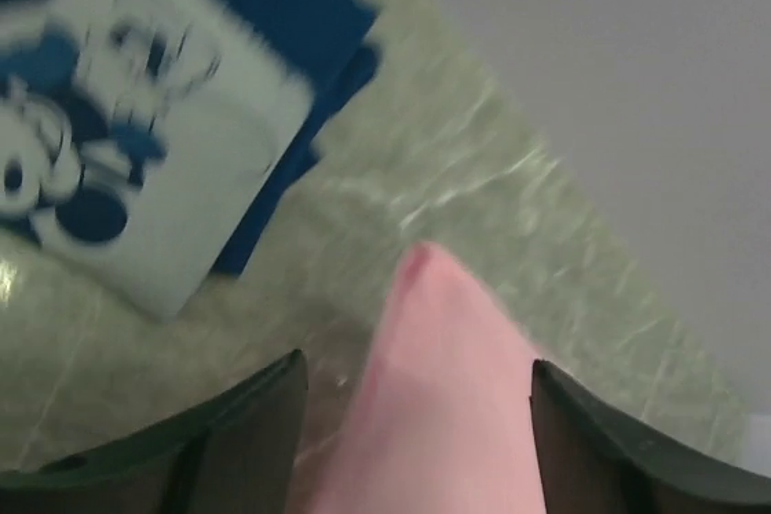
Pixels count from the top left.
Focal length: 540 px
Question: Quick one: fingertip distance to the folded navy t-shirt located at (x=125, y=137)? Tell me briefly.
Answer: Something like 17.7 cm.

